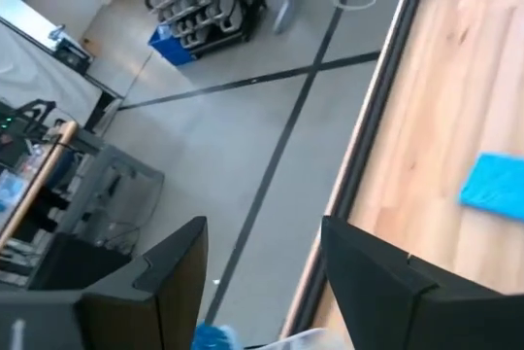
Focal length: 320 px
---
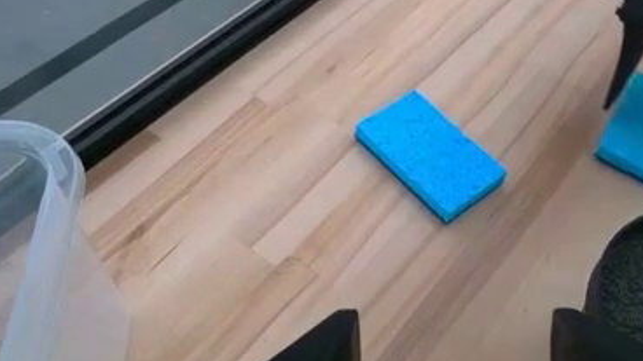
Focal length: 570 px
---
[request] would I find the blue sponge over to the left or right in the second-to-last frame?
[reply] right
